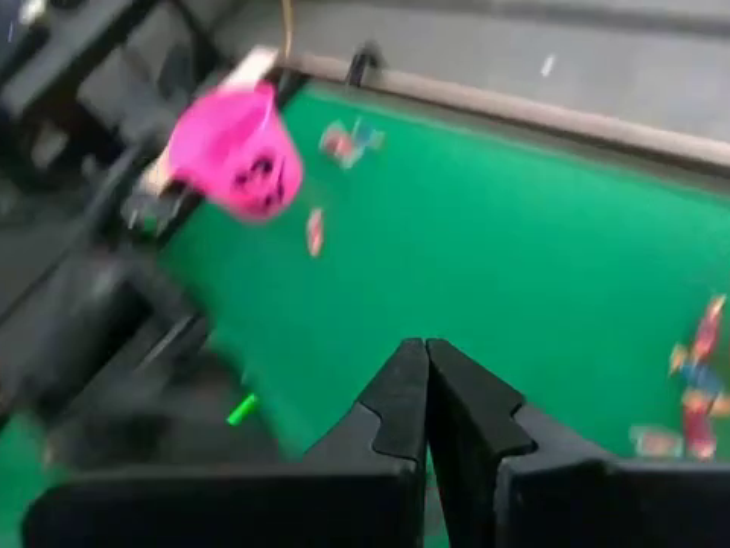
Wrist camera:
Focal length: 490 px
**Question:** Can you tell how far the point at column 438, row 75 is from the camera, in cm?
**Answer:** 208.0

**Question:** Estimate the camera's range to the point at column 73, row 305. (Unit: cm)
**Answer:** 21.6

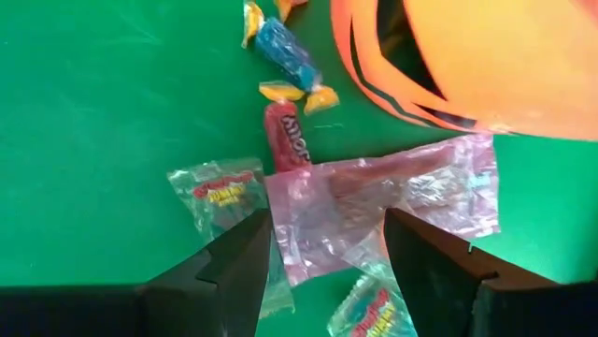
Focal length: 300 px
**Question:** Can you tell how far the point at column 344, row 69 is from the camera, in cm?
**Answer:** 14.5

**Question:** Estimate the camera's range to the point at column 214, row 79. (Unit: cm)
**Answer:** 13.9

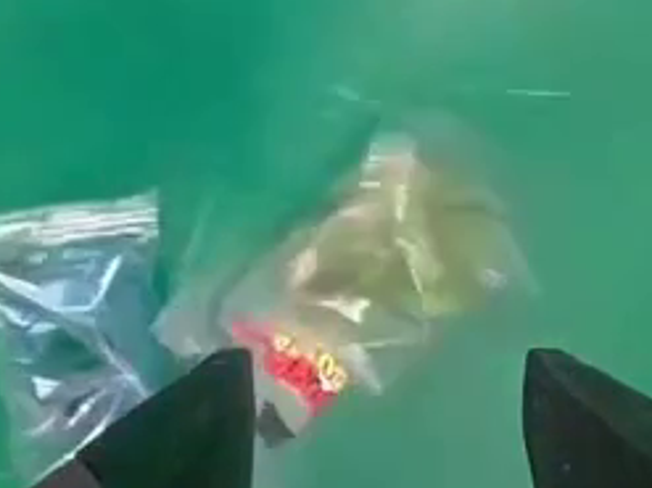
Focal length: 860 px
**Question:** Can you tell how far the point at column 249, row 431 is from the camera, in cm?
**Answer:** 9.7

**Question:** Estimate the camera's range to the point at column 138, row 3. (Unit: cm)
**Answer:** 13.1

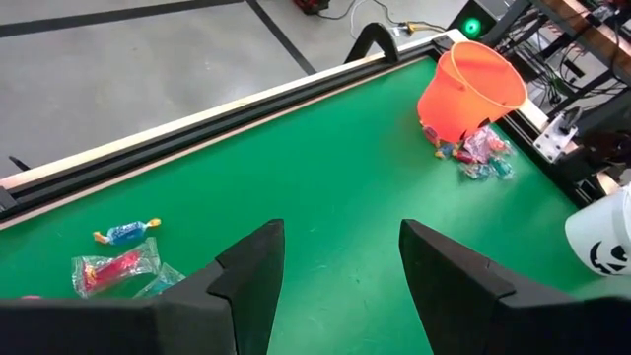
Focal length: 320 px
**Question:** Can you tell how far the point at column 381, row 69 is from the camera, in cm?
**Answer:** 59.6

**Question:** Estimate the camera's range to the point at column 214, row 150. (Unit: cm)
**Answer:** 40.4

